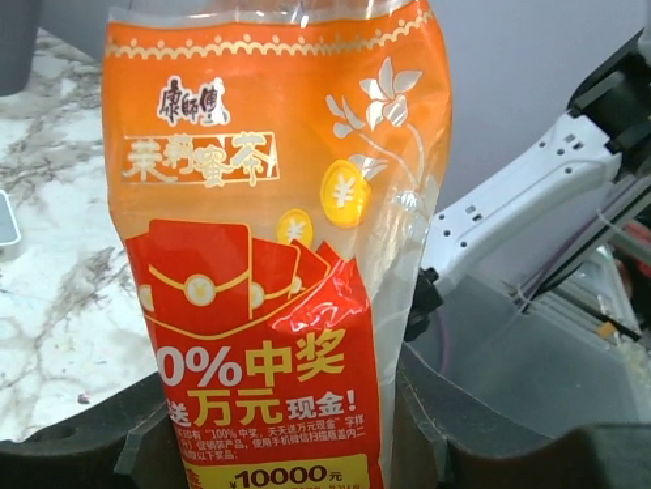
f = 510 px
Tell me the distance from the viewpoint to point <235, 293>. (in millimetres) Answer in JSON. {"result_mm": 75}
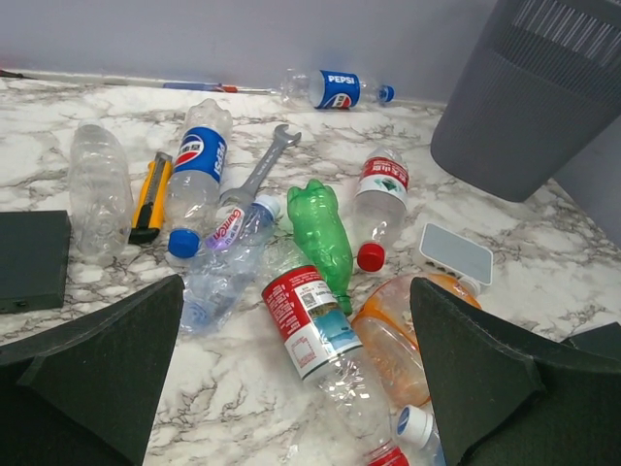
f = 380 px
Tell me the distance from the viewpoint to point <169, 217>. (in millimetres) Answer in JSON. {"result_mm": 411}
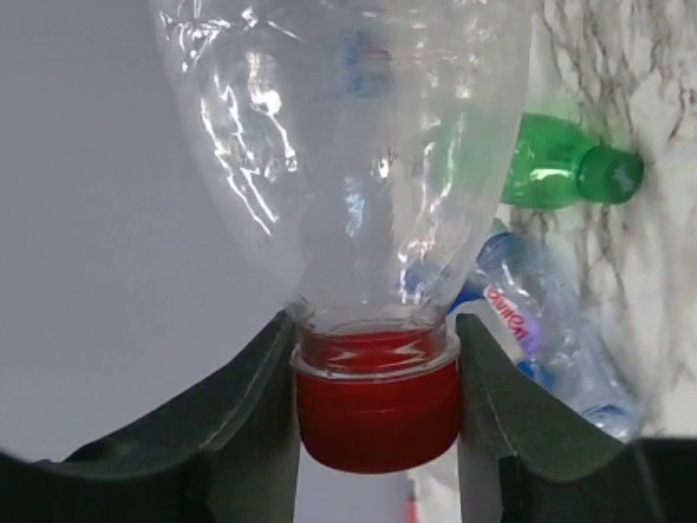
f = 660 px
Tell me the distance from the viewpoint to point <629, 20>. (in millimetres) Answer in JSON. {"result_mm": 345}
